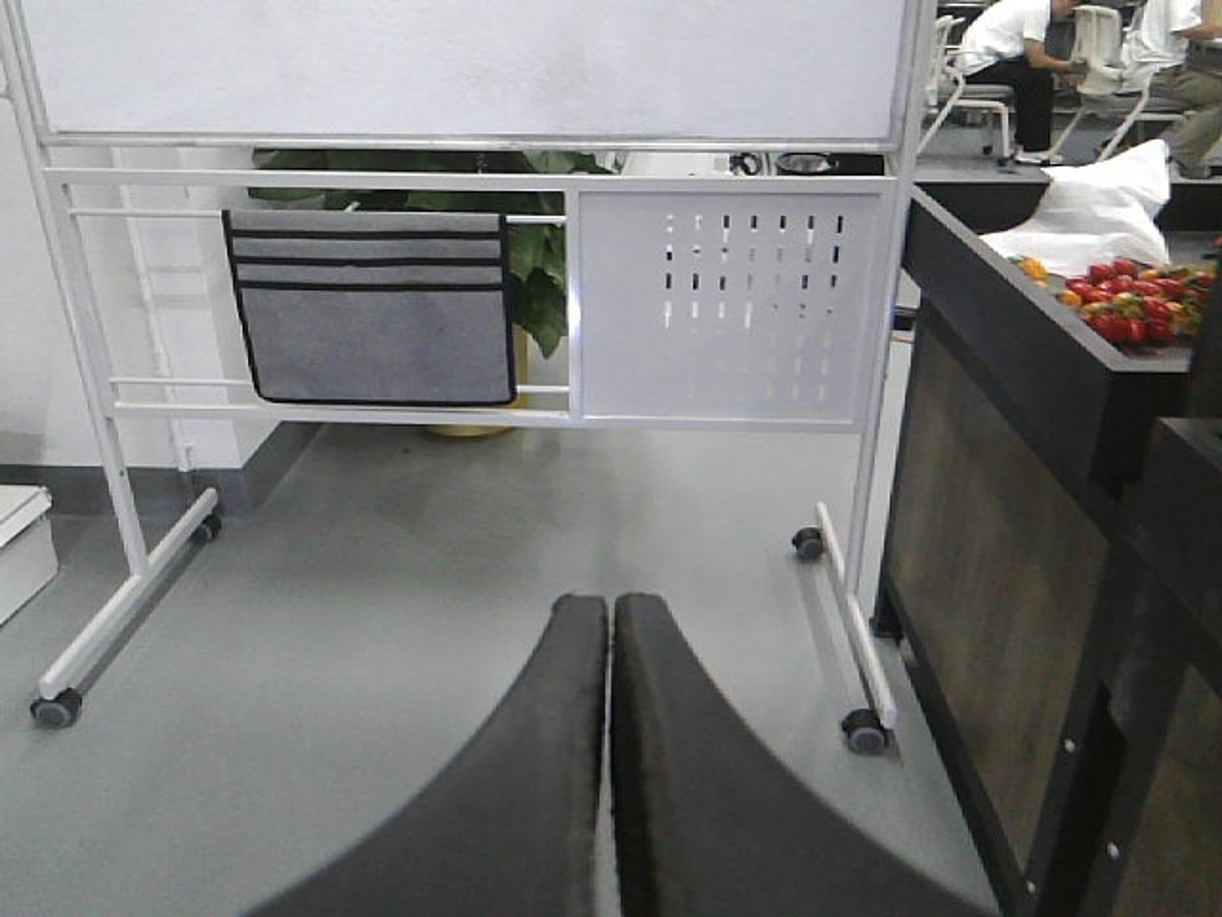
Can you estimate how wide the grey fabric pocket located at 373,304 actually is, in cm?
About 40.3 centimeters.
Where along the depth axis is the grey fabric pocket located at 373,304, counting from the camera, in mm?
About 1373 millimeters.
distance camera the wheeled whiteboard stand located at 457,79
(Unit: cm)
About 124.0 centimeters.
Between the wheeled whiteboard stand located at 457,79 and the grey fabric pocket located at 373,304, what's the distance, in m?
About 0.339 meters.
